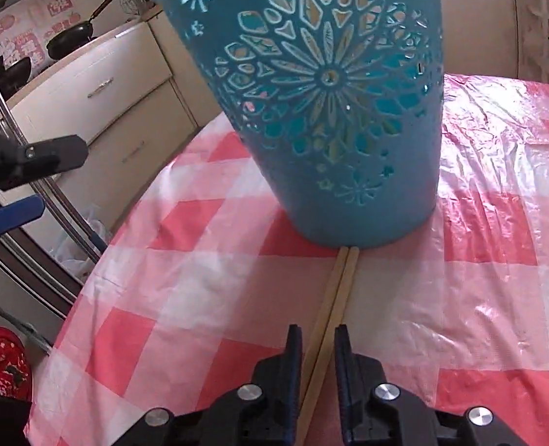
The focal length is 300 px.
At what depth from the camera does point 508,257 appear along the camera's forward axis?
120mm

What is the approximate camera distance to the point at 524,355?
0.084m

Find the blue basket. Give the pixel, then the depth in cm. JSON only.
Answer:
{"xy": [319, 91], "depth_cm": 9.6}

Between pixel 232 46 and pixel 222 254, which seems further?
pixel 222 254

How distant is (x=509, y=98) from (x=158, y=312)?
367 millimetres

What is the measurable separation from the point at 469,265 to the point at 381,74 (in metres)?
0.102

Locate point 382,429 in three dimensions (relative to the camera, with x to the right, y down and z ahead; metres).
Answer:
(0.026, 0.051, 0.059)

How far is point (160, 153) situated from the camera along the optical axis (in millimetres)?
1357

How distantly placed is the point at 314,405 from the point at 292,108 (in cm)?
11.9

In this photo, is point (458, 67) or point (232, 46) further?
point (458, 67)

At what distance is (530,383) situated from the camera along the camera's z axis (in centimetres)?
7.5

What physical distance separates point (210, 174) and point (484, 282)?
0.811 ft

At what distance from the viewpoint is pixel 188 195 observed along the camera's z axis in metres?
0.274

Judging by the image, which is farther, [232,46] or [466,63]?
[466,63]

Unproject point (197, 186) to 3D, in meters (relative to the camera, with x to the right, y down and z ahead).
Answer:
(-0.074, -0.035, 0.279)

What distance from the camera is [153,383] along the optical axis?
146 mm

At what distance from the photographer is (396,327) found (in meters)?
0.121

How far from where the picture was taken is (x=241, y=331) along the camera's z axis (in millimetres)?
151
